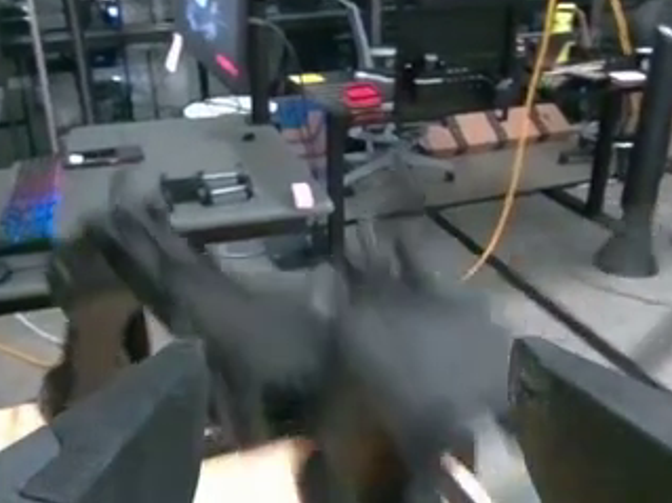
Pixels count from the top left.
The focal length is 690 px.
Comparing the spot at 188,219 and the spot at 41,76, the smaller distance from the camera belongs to the spot at 188,219.
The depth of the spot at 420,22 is 2.25 meters.
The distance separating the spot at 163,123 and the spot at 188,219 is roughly 0.54 meters.
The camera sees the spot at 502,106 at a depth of 2.56 meters.
